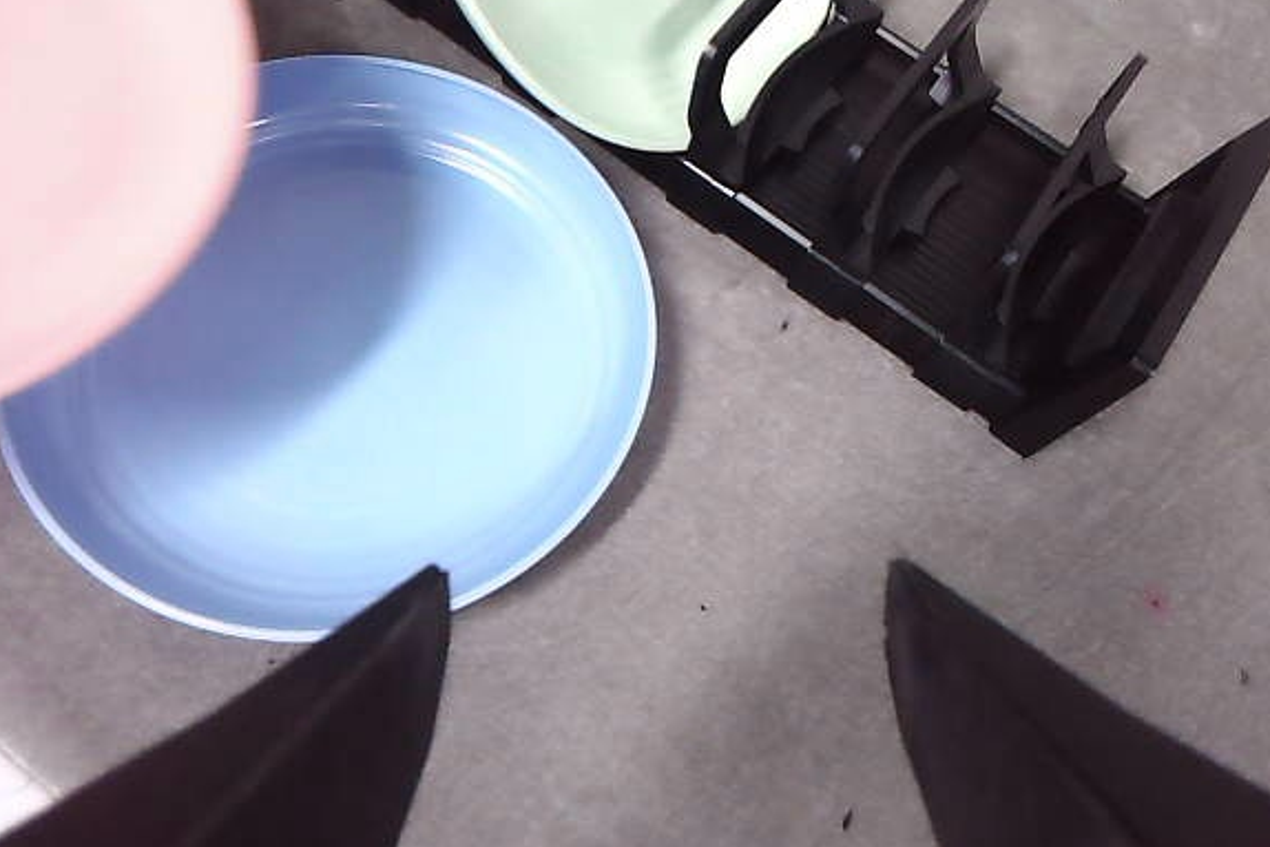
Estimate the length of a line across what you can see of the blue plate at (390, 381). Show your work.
Real size: about 19.4 cm
Opposite edges: (170, 616), (550, 128)
Apparent size = sqrt((550 - 170)^2 + (616 - 128)^2) = 619 px
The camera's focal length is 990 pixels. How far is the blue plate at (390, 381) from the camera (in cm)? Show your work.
Depth = focal length * real size / apparent size = 990 * 19.4 / 619 = 31.0 cm
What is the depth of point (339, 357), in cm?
33.0
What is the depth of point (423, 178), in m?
0.36
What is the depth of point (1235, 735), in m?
0.33
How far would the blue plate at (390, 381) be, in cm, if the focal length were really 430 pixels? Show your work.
Depth = focal length * real size / apparent size = 430 * 19.4 / 619 = 13.5 cm
